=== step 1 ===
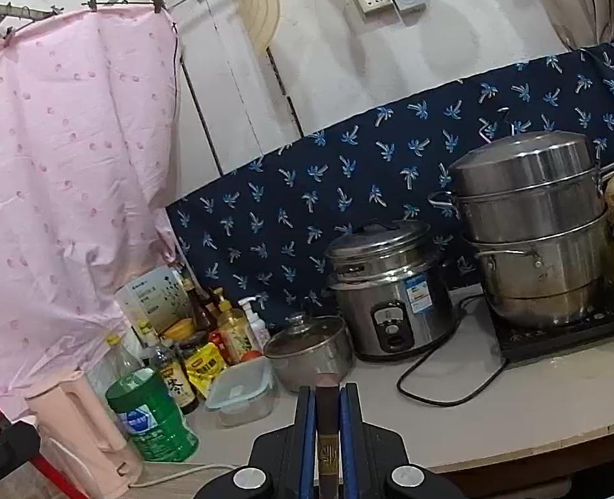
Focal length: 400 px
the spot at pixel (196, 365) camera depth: 37 inches
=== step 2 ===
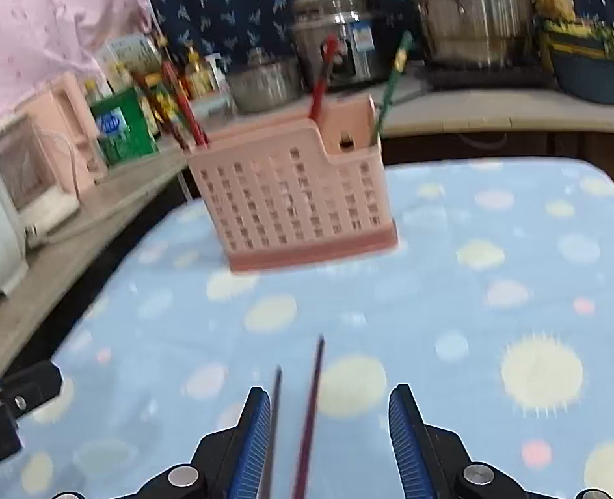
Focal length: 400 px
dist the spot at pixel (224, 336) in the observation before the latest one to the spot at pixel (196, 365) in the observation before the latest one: 4 inches
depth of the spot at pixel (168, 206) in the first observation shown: 47 inches
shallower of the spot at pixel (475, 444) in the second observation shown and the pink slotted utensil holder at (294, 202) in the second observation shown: The spot at pixel (475, 444) in the second observation shown
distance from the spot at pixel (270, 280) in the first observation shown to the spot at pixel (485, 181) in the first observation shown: 29 inches
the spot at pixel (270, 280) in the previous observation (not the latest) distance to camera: 47 inches
